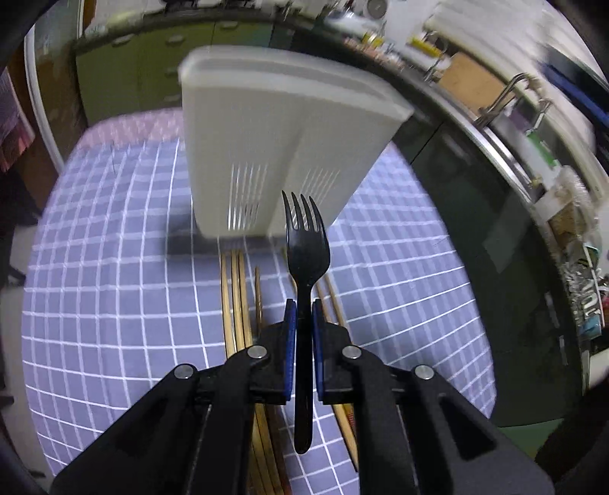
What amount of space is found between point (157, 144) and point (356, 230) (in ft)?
1.030

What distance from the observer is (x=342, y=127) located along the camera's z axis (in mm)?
134

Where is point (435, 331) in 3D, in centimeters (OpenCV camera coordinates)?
(17.3, 10.6, 25.7)

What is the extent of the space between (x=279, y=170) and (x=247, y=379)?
137 mm

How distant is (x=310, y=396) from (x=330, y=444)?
0.151 metres

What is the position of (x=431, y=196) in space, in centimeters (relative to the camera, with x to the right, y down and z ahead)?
(47.5, -19.4, 75.0)

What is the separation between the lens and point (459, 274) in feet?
1.051

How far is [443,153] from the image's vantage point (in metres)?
0.643

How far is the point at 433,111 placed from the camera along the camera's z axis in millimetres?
602

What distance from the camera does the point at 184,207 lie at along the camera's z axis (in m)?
0.240

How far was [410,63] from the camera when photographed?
93.9cm

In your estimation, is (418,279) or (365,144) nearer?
(365,144)

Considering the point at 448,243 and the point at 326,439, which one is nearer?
the point at 326,439

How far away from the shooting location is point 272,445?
15.4 centimetres

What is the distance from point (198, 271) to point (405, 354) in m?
0.242

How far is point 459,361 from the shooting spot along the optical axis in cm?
24.5

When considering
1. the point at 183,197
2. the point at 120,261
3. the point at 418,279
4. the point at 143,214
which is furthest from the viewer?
the point at 418,279

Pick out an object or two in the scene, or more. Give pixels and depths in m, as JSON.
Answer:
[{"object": "checked tablecloth", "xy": [114, 305], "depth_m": 0.169}]
